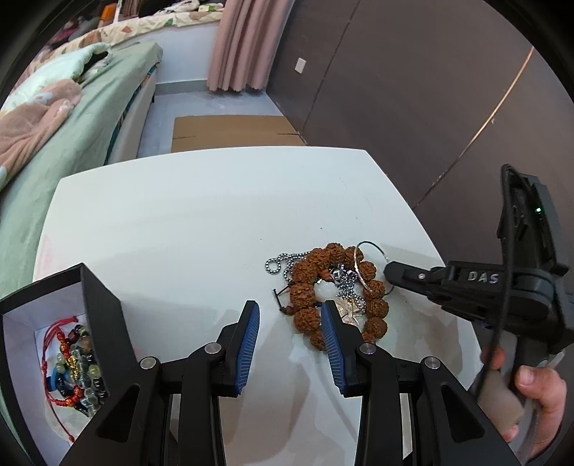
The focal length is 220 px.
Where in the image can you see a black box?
[100, 312]

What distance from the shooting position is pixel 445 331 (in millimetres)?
180

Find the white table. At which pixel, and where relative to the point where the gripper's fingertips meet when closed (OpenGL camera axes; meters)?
(201, 222), offset (-0.073, 0.057, -0.043)

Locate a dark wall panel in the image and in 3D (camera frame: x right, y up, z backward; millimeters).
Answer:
[412, 89], at (383, 495, -471)

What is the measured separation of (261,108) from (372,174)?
1.267 m

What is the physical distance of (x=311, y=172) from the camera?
0.806 ft

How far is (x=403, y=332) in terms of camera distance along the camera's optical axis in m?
0.170

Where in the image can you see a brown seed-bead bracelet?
[305,292]

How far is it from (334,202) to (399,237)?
0.283 feet

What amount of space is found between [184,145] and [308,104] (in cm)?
65.0

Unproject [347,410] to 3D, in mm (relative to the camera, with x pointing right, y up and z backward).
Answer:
(43, -118, -125)

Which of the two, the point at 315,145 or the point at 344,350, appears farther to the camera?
the point at 315,145

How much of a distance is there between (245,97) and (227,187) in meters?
1.477

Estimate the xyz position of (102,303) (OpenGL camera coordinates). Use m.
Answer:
(-0.101, -0.030, -0.085)

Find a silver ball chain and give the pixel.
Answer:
(276, 262)

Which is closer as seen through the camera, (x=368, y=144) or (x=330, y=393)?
(x=330, y=393)

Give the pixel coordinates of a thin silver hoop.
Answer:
(358,265)

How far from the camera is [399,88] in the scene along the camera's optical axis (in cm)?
51.0

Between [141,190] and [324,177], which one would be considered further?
[324,177]

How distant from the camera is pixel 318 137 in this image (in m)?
0.965

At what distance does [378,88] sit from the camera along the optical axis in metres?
0.583

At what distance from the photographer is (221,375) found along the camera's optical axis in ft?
0.221

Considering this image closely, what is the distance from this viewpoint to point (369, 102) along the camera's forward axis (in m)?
0.640
